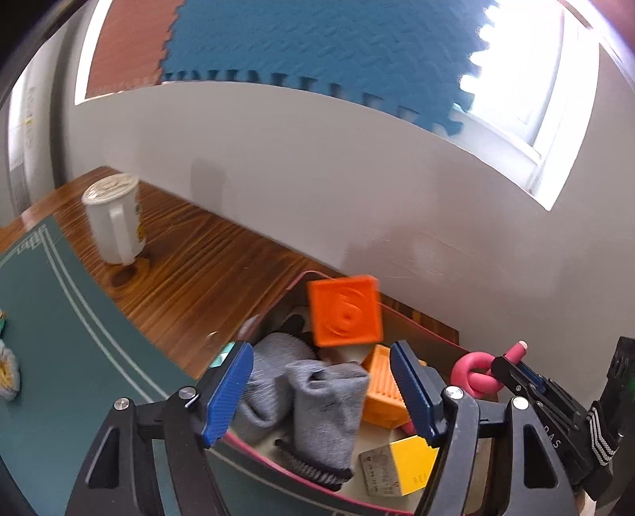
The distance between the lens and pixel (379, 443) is 18.4 centimeters.
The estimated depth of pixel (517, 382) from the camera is 13.1 centimeters.
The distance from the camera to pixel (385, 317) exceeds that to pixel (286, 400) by 10.0 centimeters.
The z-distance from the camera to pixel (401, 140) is 22.5 centimeters.
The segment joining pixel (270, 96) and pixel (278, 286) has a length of 24.8 centimeters.
